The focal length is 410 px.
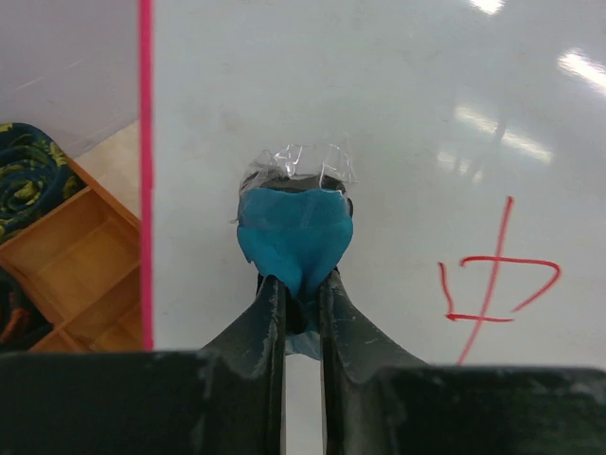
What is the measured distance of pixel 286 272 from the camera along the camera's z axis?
12.7 centimetres

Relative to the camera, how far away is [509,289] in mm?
176

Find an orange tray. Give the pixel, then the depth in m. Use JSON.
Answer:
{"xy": [78, 256], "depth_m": 0.347}

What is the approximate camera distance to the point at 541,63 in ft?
0.471

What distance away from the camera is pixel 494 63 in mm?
145

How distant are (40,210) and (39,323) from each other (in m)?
0.089

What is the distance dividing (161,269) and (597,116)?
7.49 inches

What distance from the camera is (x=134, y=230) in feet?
1.069

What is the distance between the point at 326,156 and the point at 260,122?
0.032 m

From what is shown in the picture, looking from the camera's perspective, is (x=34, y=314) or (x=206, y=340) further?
(x=34, y=314)

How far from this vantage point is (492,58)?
0.145m

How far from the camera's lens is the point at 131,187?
0.390 metres

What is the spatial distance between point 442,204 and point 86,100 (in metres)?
0.356

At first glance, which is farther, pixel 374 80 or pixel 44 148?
pixel 44 148

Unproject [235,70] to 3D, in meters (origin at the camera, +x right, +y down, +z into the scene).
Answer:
(-0.026, -0.060, 0.155)

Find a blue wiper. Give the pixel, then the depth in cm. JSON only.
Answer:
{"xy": [295, 237], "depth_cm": 12.2}

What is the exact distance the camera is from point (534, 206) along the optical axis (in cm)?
16.2

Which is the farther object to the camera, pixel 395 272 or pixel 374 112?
pixel 395 272

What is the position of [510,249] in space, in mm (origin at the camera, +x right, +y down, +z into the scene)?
(87, 9, 170)
